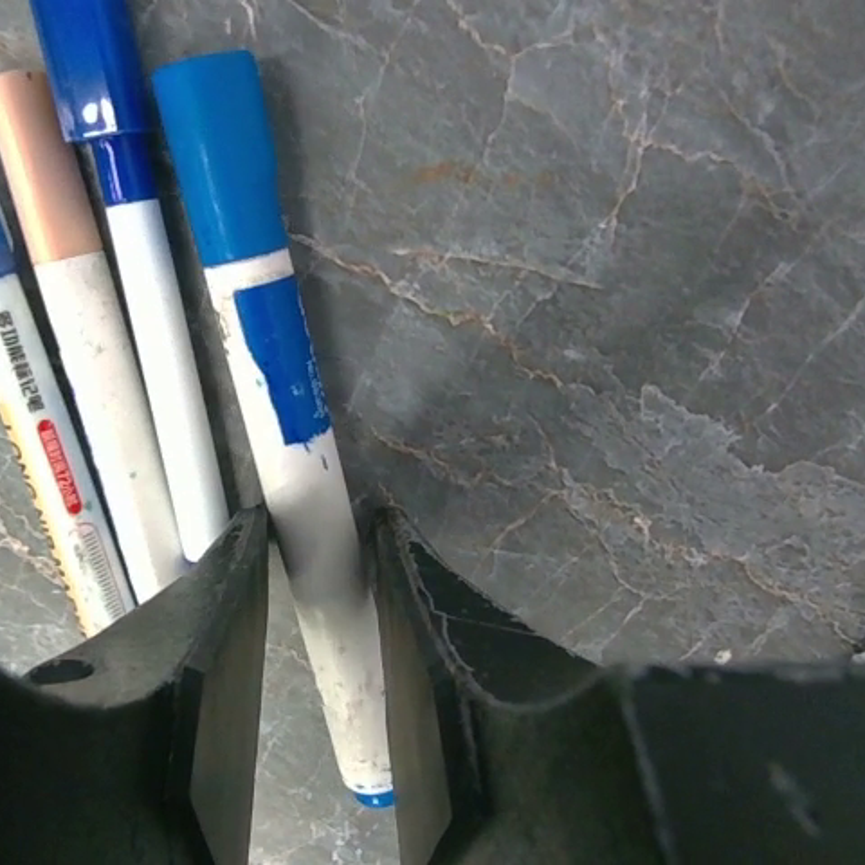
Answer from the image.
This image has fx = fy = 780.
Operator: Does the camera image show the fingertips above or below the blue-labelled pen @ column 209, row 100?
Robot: Below.
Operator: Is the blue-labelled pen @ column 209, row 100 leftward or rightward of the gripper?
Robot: Left.
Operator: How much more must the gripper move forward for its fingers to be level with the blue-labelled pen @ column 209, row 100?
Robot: 1.3 inches.
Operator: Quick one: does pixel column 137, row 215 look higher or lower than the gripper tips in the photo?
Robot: Higher.
